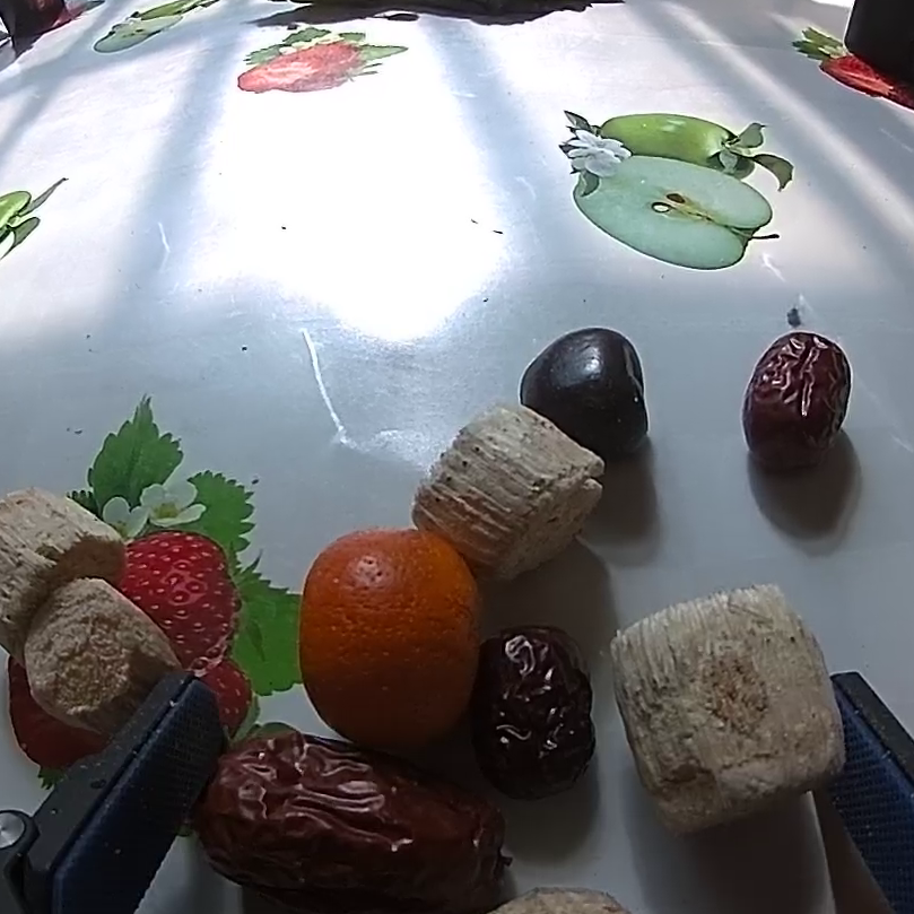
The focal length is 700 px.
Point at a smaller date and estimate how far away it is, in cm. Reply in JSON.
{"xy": [531, 711], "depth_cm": 9.7}
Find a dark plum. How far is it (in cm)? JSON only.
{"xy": [588, 389], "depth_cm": 12.6}
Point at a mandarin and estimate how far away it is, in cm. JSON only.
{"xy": [388, 632], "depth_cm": 9.0}
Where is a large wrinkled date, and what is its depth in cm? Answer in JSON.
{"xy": [348, 827], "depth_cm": 7.9}
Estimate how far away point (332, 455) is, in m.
0.139
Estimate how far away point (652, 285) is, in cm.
16.8
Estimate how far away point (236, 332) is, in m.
0.159
